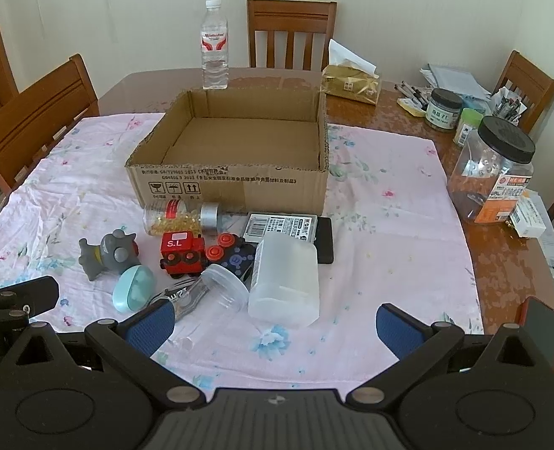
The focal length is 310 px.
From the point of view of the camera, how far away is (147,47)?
1.332 m

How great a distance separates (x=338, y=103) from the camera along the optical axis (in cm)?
64.6

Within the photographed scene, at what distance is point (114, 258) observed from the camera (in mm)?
321

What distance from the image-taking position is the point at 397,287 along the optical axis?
13.33 inches

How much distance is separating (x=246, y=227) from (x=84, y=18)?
5.583 ft

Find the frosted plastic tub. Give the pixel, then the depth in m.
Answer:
(285, 280), 0.286 m

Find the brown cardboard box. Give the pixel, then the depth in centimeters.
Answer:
[228,152], 48.1 centimeters

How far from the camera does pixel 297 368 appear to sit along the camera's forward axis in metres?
0.277

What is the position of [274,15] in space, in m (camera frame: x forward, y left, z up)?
(1.150, 0.010, 0.918)

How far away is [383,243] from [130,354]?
14.07 inches

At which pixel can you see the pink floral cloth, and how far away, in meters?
(391, 237), 0.387 meters

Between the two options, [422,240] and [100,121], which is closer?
[422,240]

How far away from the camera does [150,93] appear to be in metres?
0.692

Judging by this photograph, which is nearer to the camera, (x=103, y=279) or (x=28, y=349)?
(x=28, y=349)

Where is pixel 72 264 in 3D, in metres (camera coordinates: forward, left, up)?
(0.348, 0.270, -0.051)

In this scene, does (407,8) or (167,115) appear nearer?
(167,115)

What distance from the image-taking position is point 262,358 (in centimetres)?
28.4

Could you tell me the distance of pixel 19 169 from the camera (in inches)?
20.67

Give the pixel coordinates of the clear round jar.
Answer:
(223,289)

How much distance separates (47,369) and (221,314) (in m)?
0.269

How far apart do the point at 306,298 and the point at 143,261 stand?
0.674ft
